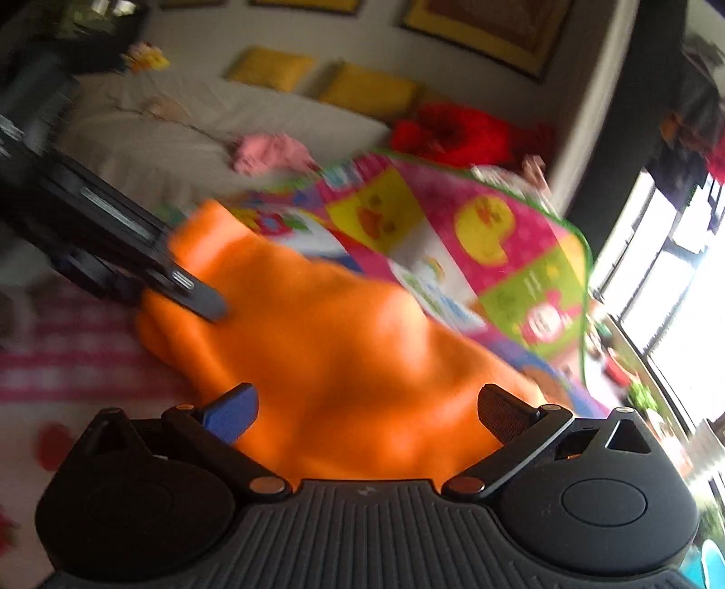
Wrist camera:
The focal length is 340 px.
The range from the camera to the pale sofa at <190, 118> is 1.274 m.
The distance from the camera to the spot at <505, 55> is 1.046 m.
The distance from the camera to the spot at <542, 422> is 0.078 m.
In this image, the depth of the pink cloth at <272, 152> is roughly 0.946 m.
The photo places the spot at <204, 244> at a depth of 0.224 m.
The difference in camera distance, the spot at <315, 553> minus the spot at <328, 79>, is -1.249 m.
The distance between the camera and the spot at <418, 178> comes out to 0.679 m.
